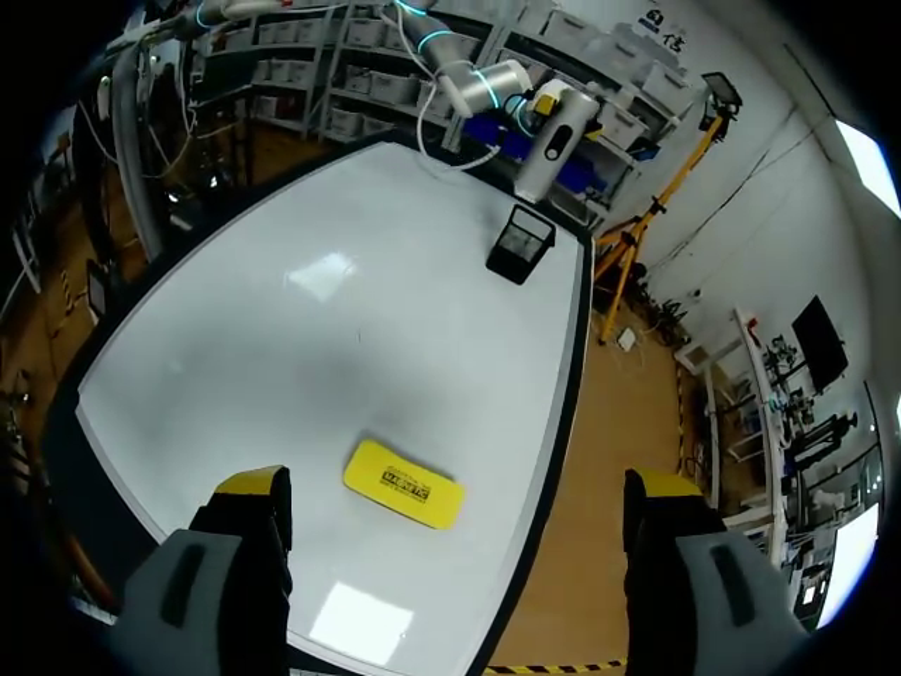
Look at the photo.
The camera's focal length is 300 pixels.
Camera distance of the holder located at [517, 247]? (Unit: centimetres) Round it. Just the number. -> 44
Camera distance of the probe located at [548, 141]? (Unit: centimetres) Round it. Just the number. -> 31
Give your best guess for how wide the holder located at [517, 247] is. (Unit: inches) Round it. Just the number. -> 3
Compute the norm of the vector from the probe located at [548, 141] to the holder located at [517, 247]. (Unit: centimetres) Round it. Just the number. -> 17
